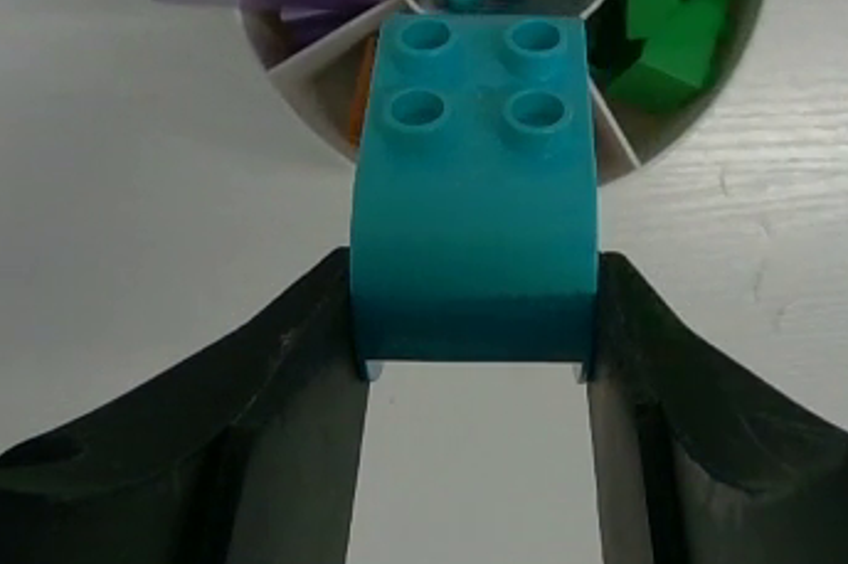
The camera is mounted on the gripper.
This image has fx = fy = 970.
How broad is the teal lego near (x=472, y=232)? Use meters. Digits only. 0.033
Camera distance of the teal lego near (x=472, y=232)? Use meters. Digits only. 0.131
